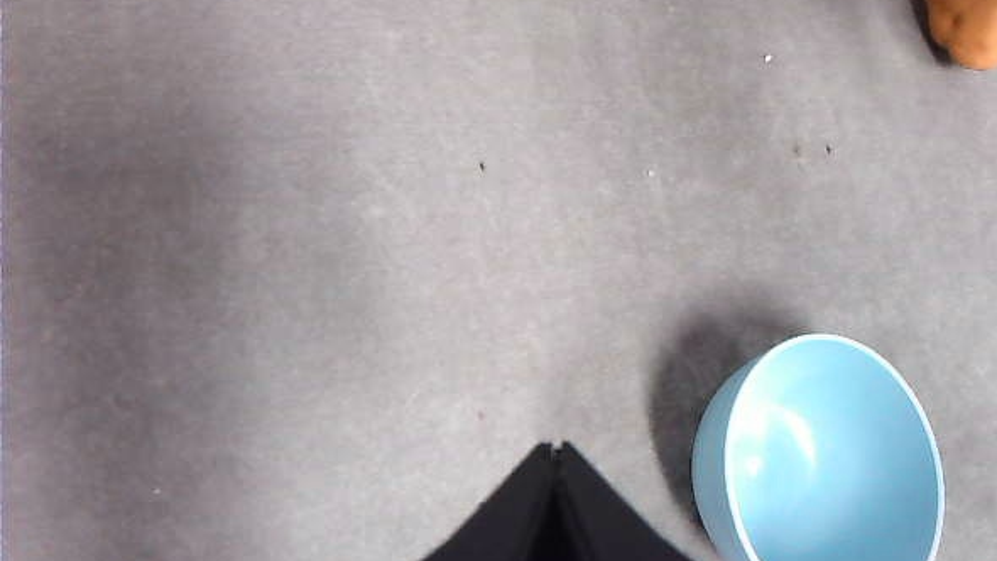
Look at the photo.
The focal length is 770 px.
forward gap from the fingertips along the tool axis to the blue bowl at pixel 817,472: 8.6 inches
the blue bowl at pixel 817,472 side relative to gripper (left/right): right
